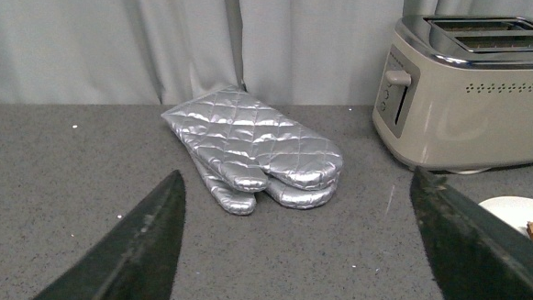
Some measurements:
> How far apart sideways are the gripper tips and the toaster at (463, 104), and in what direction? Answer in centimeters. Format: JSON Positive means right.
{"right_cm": 24.5}
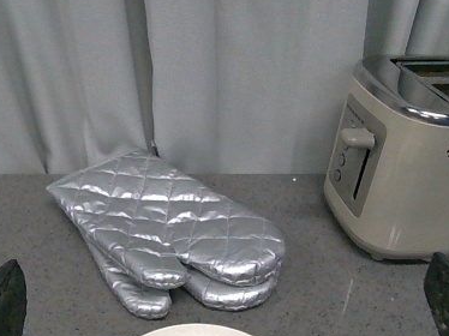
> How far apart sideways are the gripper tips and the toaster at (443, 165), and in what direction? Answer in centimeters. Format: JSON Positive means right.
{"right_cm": 24.1}
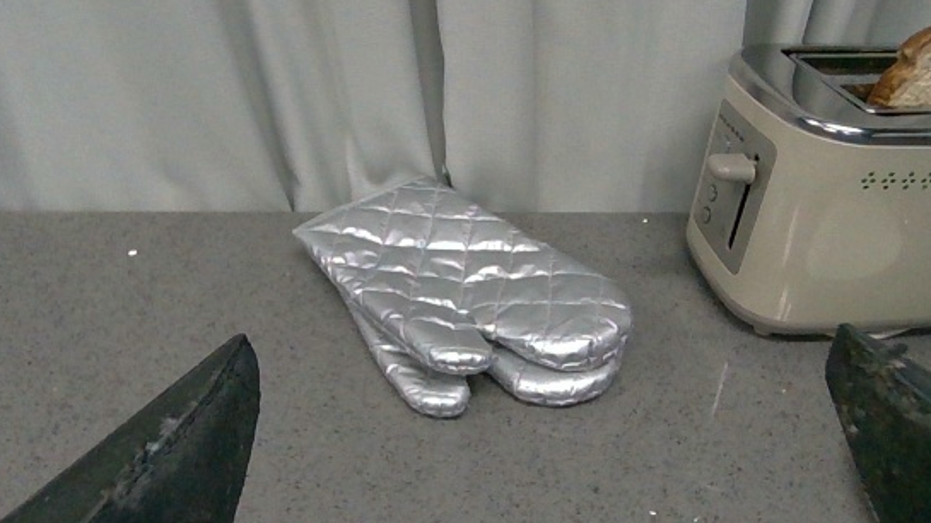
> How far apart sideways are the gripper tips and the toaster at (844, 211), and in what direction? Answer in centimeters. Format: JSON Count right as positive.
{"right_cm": 23.9}
